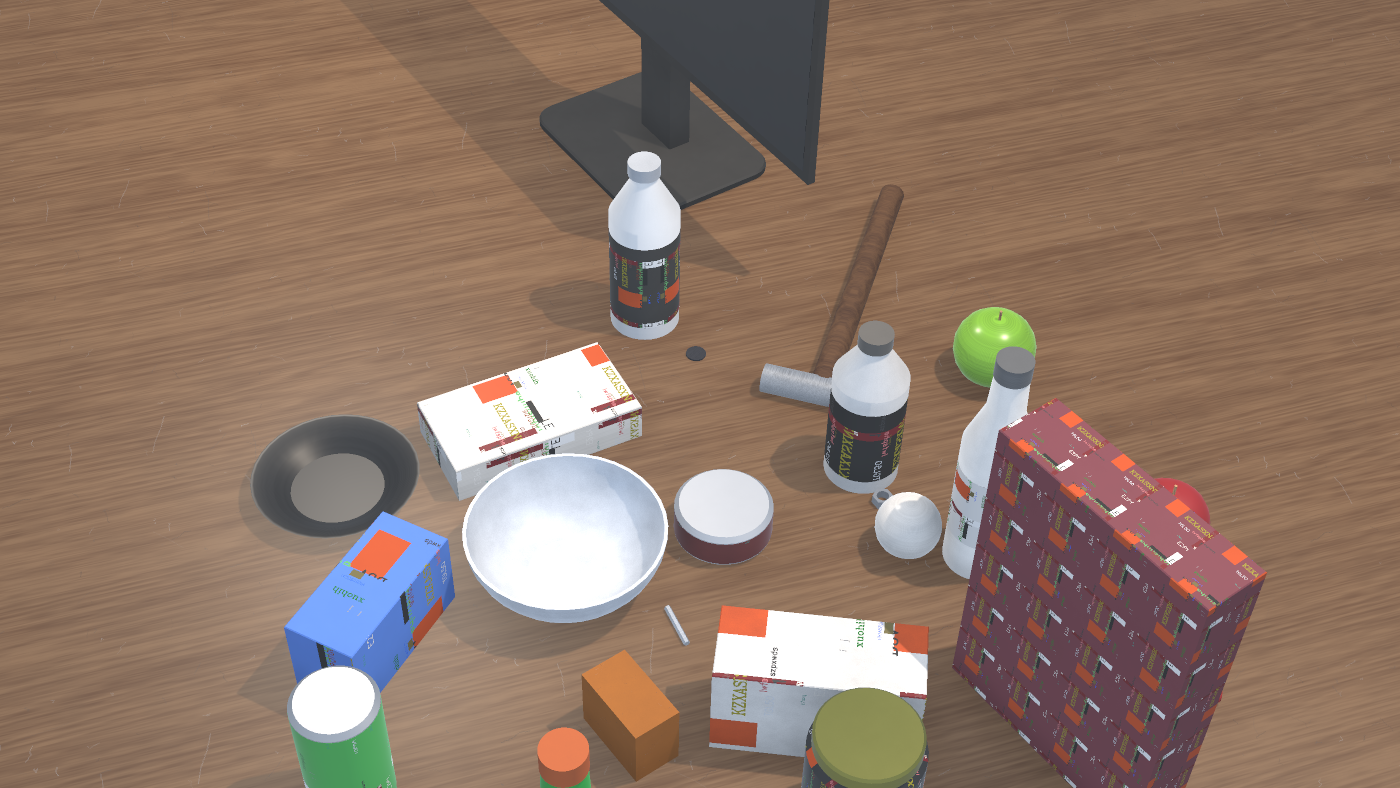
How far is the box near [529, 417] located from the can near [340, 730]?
0.41 m.

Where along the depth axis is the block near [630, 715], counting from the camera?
1.35 m.

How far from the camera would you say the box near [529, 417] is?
1.60 m.

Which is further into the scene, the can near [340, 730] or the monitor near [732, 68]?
The monitor.

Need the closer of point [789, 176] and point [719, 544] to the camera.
Point [719, 544].

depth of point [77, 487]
1.58 m.

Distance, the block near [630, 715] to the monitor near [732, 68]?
0.67 m.

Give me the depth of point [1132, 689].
1.26 m.

